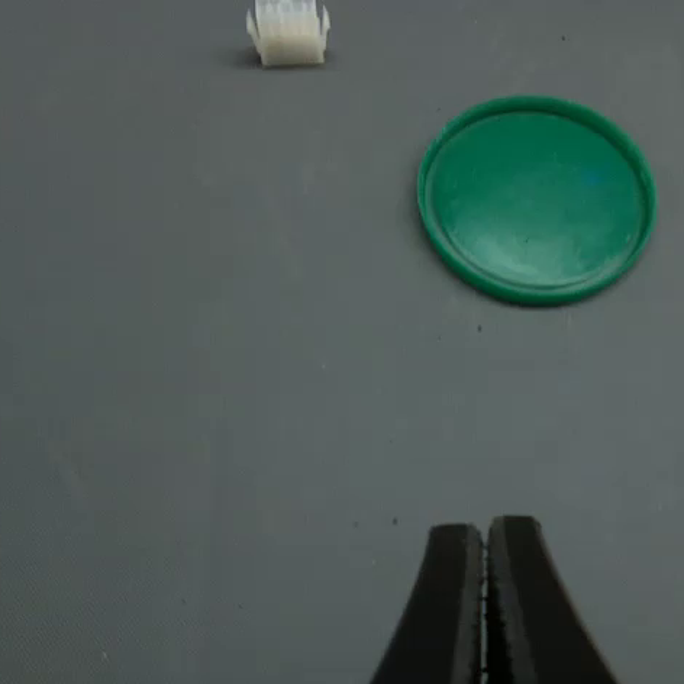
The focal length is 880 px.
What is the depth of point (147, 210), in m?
0.32
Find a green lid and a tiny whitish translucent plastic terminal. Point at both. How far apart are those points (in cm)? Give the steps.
Green lid: at (536, 192), depth ≈ 31.9 cm
Tiny whitish translucent plastic terminal: at (289, 32), depth ≈ 33.4 cm
Gap across the image ≈ 11.1 cm
Depth gap = 33.4 - 31.9 = 1.5 cm
Distance = √(gap across the image² + depth gap²) = √(11.1² + 1.5²) = 11.2 cm
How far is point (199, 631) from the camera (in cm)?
25.5
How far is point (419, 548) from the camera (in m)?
0.27
